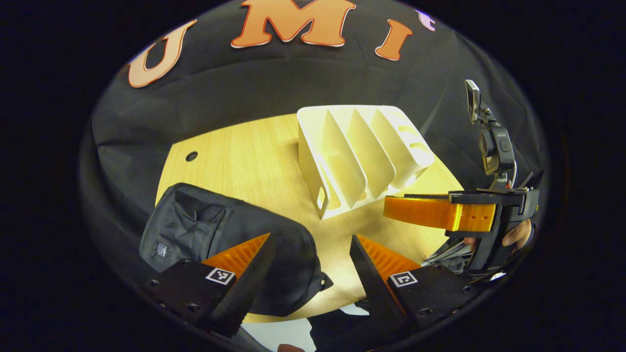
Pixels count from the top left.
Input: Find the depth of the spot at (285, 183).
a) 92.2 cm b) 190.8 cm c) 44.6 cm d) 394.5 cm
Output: c) 44.6 cm
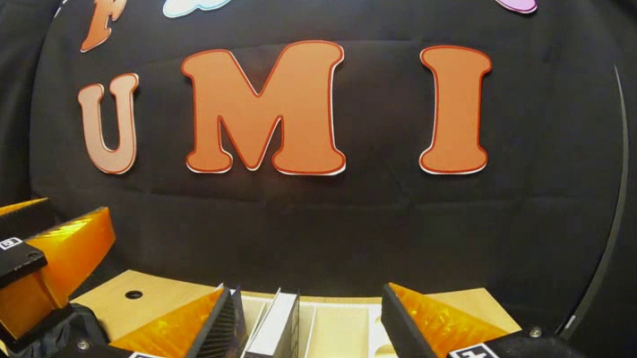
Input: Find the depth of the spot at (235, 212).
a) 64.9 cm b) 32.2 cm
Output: a) 64.9 cm
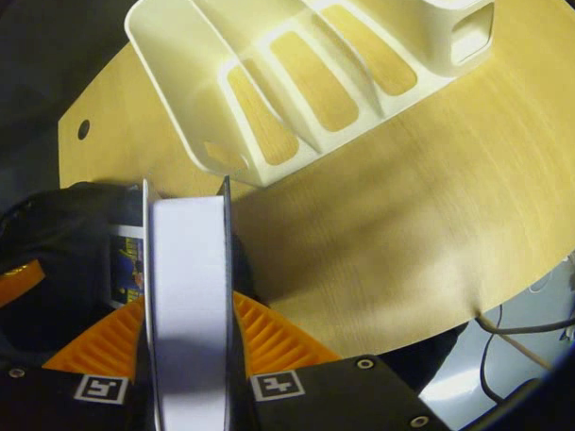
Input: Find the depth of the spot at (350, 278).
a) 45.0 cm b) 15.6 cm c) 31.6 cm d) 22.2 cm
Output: c) 31.6 cm
